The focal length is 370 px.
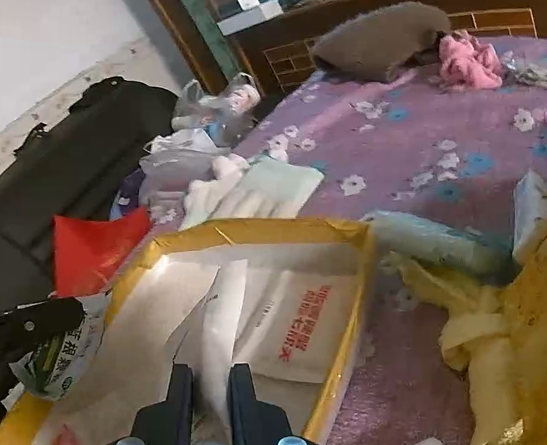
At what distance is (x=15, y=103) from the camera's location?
1.085m

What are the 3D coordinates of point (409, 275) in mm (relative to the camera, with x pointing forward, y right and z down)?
(209, 81, 29)

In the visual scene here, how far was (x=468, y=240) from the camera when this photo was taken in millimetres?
166

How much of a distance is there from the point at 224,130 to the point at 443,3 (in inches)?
31.38

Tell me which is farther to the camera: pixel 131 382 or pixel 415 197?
pixel 415 197

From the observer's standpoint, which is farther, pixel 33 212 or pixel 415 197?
pixel 33 212

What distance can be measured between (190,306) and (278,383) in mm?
102

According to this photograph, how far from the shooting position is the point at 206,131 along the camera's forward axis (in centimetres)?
111.6

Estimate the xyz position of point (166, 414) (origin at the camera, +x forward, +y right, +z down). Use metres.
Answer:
(0.082, -0.026, 0.048)

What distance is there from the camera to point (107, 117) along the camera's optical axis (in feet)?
3.924

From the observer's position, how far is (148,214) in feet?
2.933

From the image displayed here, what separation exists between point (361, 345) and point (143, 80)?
5.415 ft

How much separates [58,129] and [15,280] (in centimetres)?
58.4

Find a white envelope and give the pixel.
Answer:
[218, 348]

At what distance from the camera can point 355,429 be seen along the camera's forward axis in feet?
0.521

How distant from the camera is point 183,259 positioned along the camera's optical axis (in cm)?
29.4

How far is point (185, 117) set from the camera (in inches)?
47.50

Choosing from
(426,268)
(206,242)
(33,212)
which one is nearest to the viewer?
(426,268)
